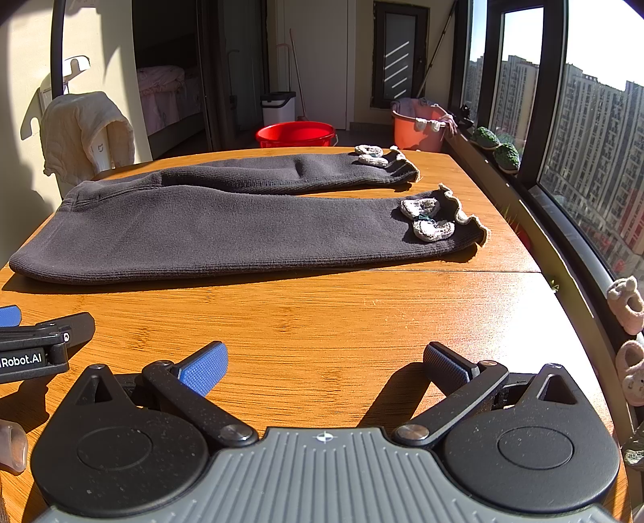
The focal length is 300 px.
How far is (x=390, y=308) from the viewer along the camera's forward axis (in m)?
0.185

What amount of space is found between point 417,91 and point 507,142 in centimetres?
108.3

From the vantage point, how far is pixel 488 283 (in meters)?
0.200

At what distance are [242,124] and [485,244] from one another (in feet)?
6.756

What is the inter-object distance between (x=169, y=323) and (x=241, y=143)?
196.2 cm

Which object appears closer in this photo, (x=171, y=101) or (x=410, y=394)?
(x=410, y=394)

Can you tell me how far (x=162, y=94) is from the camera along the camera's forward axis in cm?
159.9

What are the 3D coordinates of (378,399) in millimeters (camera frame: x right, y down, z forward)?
(27, 64, 139)

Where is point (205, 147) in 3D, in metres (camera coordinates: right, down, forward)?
(-0.858, -0.904, 1.942)

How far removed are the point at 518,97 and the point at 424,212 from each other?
63.40 inches

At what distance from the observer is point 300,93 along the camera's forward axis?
214.1 cm

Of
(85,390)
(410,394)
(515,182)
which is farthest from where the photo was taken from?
(515,182)

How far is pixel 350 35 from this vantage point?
1.826 metres

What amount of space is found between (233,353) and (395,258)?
12.8 cm

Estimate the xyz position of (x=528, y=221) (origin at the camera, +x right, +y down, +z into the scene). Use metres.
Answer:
(0.788, -0.192, 0.956)

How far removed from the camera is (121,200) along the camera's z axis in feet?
0.854

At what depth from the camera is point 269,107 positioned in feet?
5.856

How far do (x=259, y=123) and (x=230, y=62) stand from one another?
55.0 centimetres

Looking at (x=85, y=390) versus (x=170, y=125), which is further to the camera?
(x=170, y=125)

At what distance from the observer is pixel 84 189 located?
0.279m

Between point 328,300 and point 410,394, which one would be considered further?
point 328,300

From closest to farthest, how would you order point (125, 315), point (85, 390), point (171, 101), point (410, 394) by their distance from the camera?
point (85, 390) < point (410, 394) < point (125, 315) < point (171, 101)

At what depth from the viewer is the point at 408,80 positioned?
2051 millimetres
